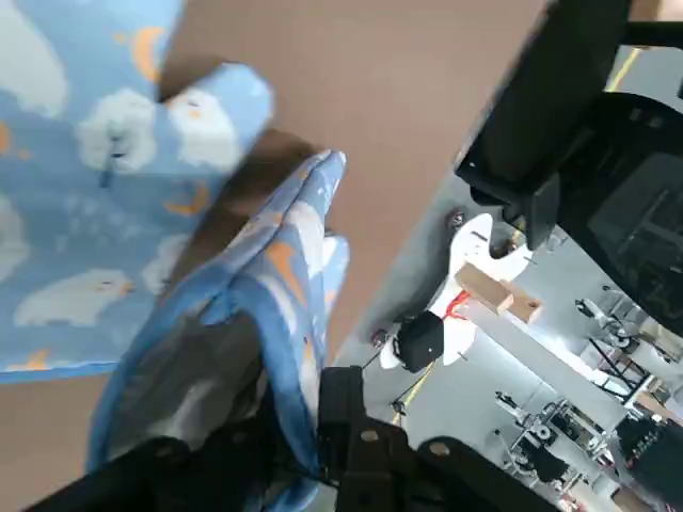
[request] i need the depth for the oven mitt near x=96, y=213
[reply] It's 210 millimeters away.
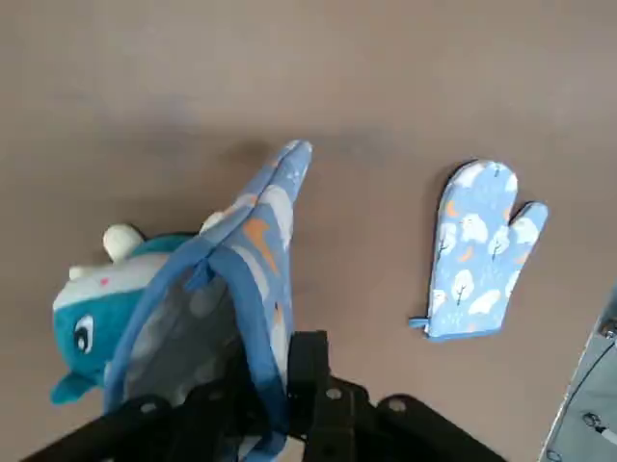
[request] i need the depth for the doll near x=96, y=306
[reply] It's 268 millimeters away.
